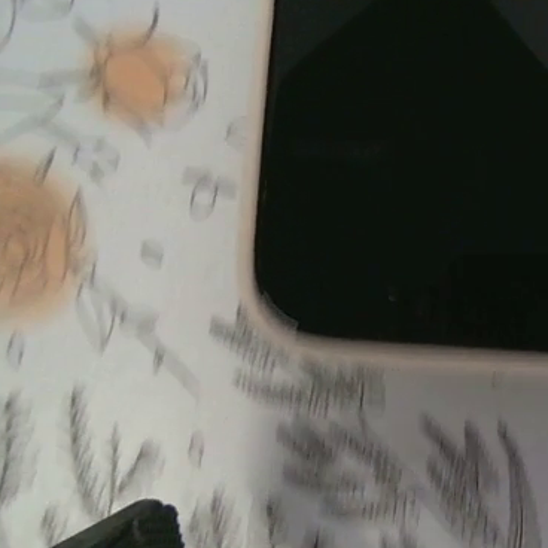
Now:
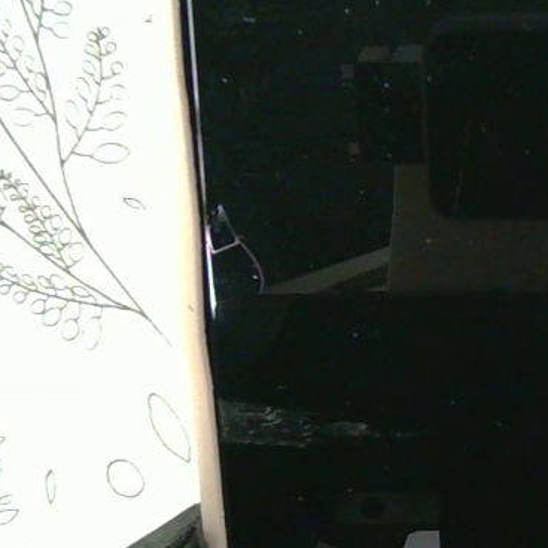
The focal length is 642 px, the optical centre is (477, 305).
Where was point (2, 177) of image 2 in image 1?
out of view
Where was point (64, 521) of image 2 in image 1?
out of view
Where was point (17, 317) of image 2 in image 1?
out of view
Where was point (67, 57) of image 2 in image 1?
out of view
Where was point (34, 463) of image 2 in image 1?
out of view
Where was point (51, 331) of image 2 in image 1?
out of view
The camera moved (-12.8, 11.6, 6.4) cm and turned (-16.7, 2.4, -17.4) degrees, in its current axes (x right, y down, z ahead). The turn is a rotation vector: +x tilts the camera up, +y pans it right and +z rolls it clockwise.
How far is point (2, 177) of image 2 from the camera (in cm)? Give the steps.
Match in image 1: out of view, so can't triangulate
Depth by eye ≈ 8.2 cm
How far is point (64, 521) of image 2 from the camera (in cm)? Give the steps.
Match in image 1: out of view, so can't triangulate
Depth by eye ≈ 9.6 cm
